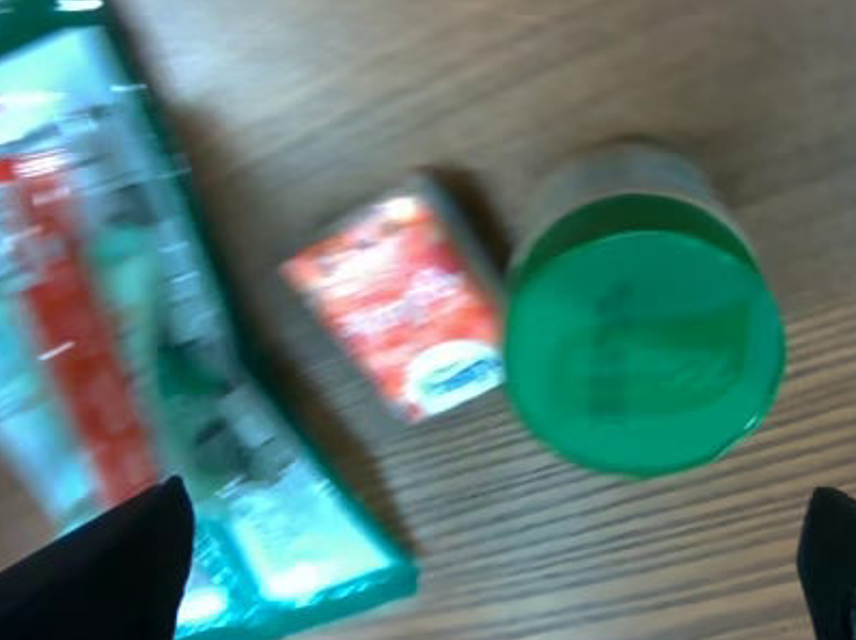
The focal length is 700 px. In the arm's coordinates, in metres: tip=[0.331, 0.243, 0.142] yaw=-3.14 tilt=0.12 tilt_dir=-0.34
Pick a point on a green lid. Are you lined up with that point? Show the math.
Green lid: pixel (643, 317)
Going straight down, the gripper lands at: (530, 305)
Error right in the image ~ 0.025 m
Error up in the image ~ -0.001 m
Image right, in the arm's axes = (cos(yaw), sin(yaw)) = (cos(-3.14), sin(-3.14)) = (-1.000, -0.002)
Image up, in the arm's axes = (-sin(yaw), cos(yaw)) = (0.002, -1.000)
Move = error right * image right + error up * image up = 0.025 * (-1.000, -0.002) + (-0.001) * (0.002, -1.000) = (-0.025, 0.001) m
Target = tip + move = (0.331, 0.243) + (-0.025, 0.001) = (0.306, 0.244) m
Length of the move = sqrt((-0.025)**2 + 0.001**2) = 0.025 m
Lined up (within 0.02 m)? 0.025 >= 0.02, so no
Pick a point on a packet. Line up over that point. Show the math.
Packet: pixel (395, 279)
Going straight down, the gripper lands at: (530, 305)
Error right in the image ~ -0.046 m
Error up in the image ~ -0.020 m (measured in the arm's xy plane; from this camera angle, the point appears above the landing spot)
Image right, in the arm's axes = (cos(yaw), sin(yaw)) = (cos(-3.14), sin(-3.14)) = (-1.000, -0.002)
Image up, in the arm's axes = (-sin(yaw), cos(yaw)) = (0.002, -1.000)
Move = error right * image right + error up * image up = -0.046 * (-1.000, -0.002) + (-0.020) * (0.002, -1.000) = (0.046, 0.020) m
Target = tip + move = (0.331, 0.243) + (0.046, 0.020) = (0.377, 0.263) m
Length of the move = sqrt(0.046**2 + 0.020**2) = 0.050 m
Lined up before moving (within 0.02 m)? 0.050 >= 0.02, so no
